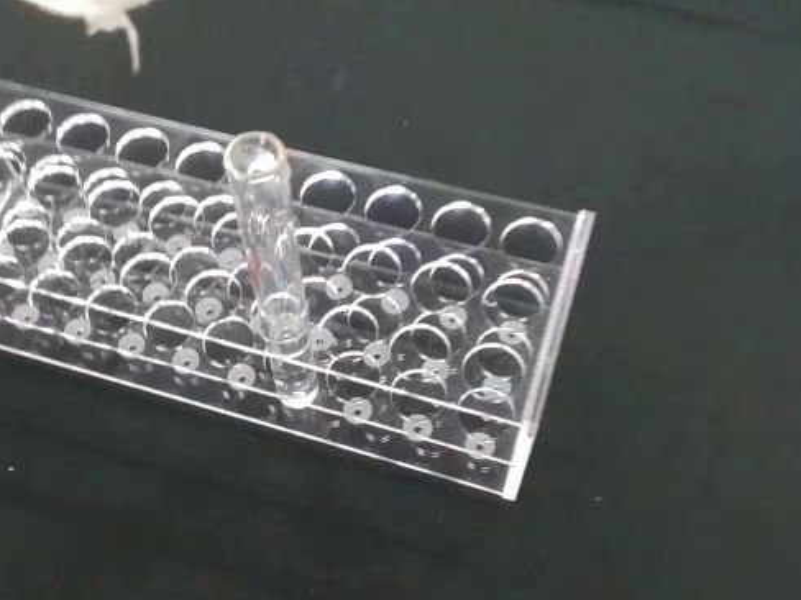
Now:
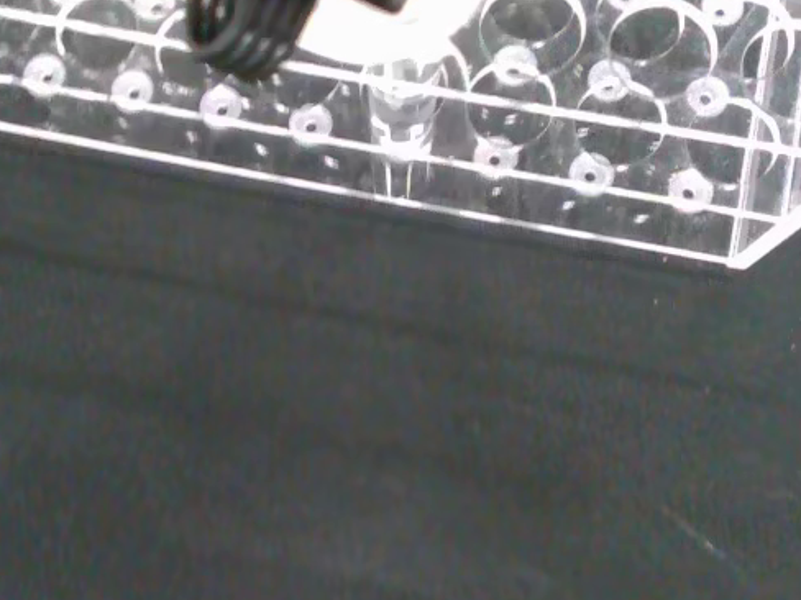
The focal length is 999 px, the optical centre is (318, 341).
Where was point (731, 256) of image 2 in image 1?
[504, 491]
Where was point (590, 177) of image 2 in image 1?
[417, 430]
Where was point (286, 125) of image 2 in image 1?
[225, 376]
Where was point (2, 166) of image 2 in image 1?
[40, 386]
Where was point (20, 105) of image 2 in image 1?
[59, 348]
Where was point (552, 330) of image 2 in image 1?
[380, 528]
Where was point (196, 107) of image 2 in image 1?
[169, 360]
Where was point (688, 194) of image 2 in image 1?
[479, 448]
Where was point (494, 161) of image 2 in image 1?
[356, 413]
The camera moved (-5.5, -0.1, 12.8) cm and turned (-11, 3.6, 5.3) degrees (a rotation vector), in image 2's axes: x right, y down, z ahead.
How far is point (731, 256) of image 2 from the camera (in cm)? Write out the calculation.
In image 1: (504, 491)
Lens distortion: small
With the camera's turn undone = (504, 491) rotated by (11, -3.6, -5.3) degrees = (442, 283)
Shift in x = 442 - 731 = -289 px
Pixels from centre = 442 - 318 = 124 px
Depth = (focal length · move right - pixels from centre · move ahead) / shift = (999 · (-5.5) - 124 · 12.8) / (-289) = (-5494.5 - 1587.2) / (-289) = -7081.7 / (-289) = 24.5 cm
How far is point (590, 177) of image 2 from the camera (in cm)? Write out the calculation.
In image 1: (417, 430)
Lens distortion: small
With the camera's turn undone = (417, 430) rotated by (11, -3.6, -5.3) degrees = (353, 231)
Shift in x = 353 - 590 = -237 px
Pixels from centre = 353 - 318 = 35 px
Depth = (focal length · move right - pixels from centre · move ahead) / shift = (999 · (-5.5) - 35 · 12.8) / (-237) = (-5494.5 - 448) / (-237) = -5942.5 / (-237) = 25.1 cm
